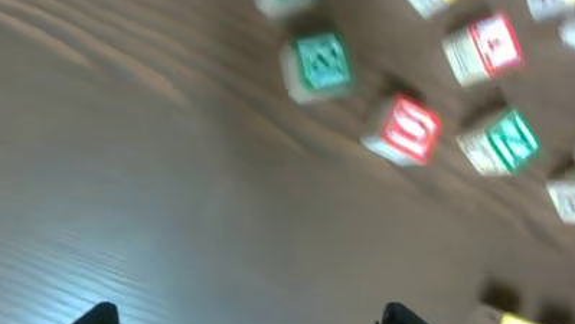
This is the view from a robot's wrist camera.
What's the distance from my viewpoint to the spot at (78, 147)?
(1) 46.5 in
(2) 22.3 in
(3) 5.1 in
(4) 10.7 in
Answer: 4
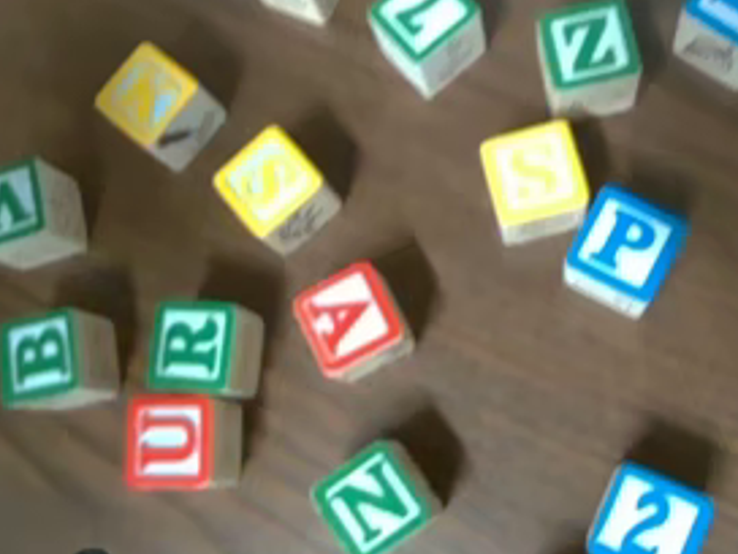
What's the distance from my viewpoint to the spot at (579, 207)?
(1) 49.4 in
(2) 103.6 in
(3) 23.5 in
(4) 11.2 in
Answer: 4
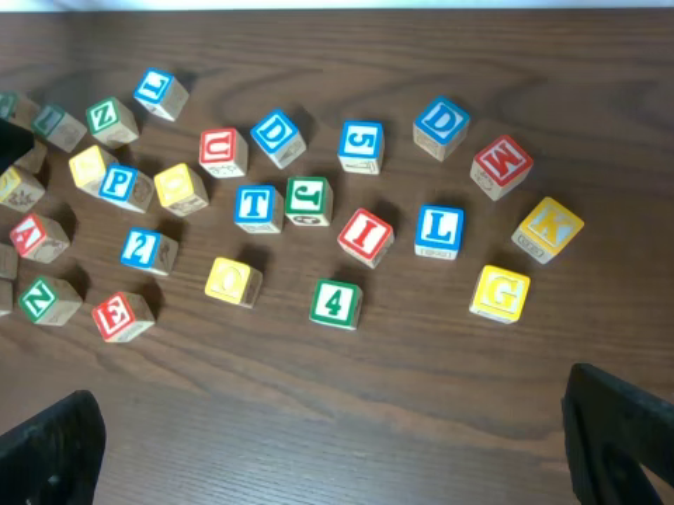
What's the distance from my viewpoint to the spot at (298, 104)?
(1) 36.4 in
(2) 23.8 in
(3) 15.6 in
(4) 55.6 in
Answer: 3
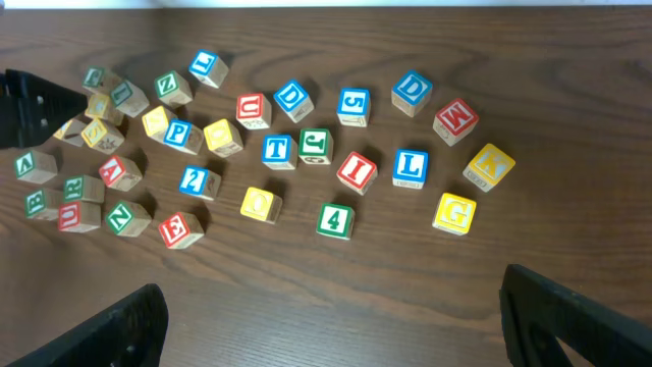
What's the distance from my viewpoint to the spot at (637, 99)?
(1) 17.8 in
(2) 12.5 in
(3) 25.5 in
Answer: 2
